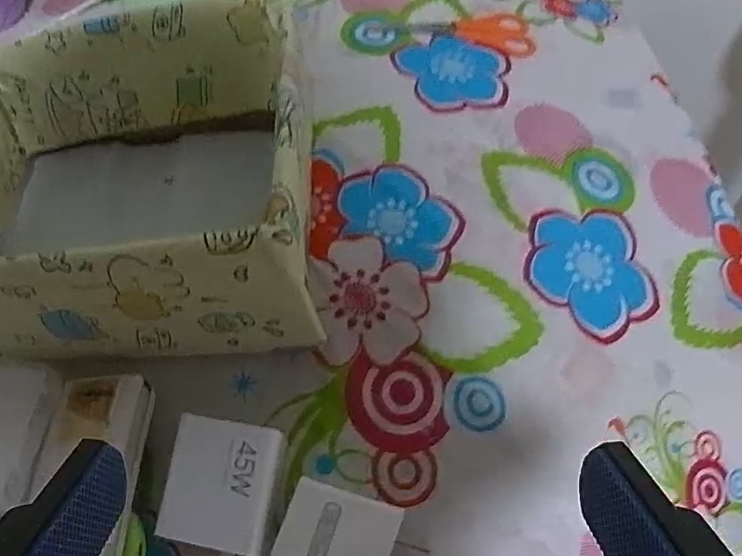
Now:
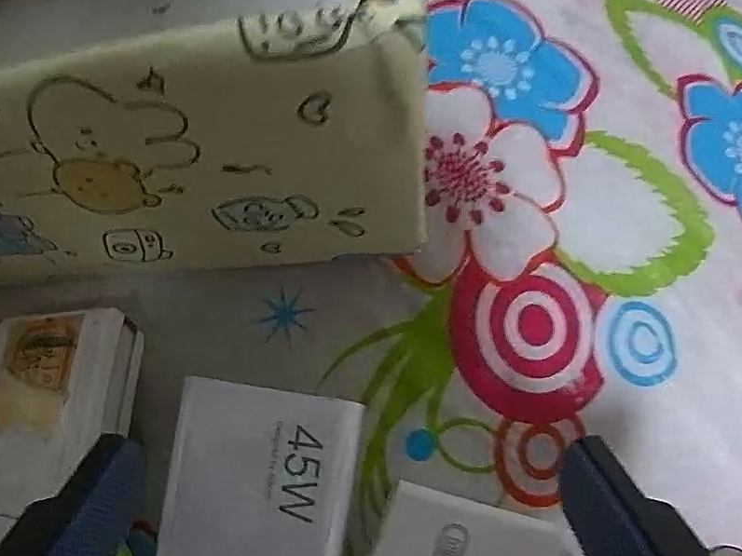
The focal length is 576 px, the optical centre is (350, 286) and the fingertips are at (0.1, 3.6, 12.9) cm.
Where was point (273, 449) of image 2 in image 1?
[229, 454]
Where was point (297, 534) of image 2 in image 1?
[240, 503]
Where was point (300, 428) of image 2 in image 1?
[244, 443]
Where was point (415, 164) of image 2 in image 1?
[304, 300]
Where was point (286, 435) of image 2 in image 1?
[236, 446]
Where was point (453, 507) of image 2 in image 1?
[333, 493]
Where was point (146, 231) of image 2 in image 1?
[161, 330]
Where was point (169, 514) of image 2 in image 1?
[166, 493]
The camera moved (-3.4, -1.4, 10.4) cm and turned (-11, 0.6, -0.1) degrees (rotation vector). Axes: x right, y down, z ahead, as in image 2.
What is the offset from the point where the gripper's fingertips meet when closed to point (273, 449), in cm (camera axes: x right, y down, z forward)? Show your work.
Same point in image 1: (229, 454)
Lens distortion: small
Without the rotation = (229, 454) rotated by (11, -0.6, 0.1) degrees = (227, 339)
Disparity in y = 339 - 449 = -110 px
Pixels from centre = 339 - 286 = 53 px
Depth = (focal length · move down - pixels from centre · move ahead) / disparity = (576 · (-1.4) - 53 · 10.4) / (-110) = (-806.4 - 551.2) / (-110) = -1357.6 / (-110) = 12.3 cm
Right of the camera = (x - centre x) · depth / focal length = (273 - 350) · 12.3 / 576 = -1.6 cm
Down from the camera = (y - centre y) · depth / focal length = (449 - 286) · 12.3 / 576 = 3.5 cm
From the fingertips = (right, down, depth) - fingertips = (-1.6, 3.5, 12.3) - (0.1, 3.6, 12.9) = (-1.7, -0.1, -0.6) cm
Between the fingers? yes
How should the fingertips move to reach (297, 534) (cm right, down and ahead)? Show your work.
Same point in image 1: (240, 503)
Lens distortion: large, but it mostly cancels out here
Without the rotation = (240, 503) rotated by (11, -0.6, 0.1) degrees = (239, 384)
Disparity in y = 384 - 534 = -150 px
Pixels from centre = 384 - 286 = 98 px
Depth = (focal length · move down - pixels from centre · move ahead) / disparity = (576 · (-1.4) - 98 · 10.4) / (-150) = (-806.4 - 1019.2) / (-150) = -1825.6 / (-150) = 12.2 cm
Right of the camera ≈ -1.2 cm
Down from the camera ≈ 5.6 cm
From the fingertips = (right, down, depth) - fingertips = (-1.2, 5.6, 12.2) - (0.1, 3.6, 12.9) = (-1.3, 2.0, -0.7) cm
Between the fingers? maybe
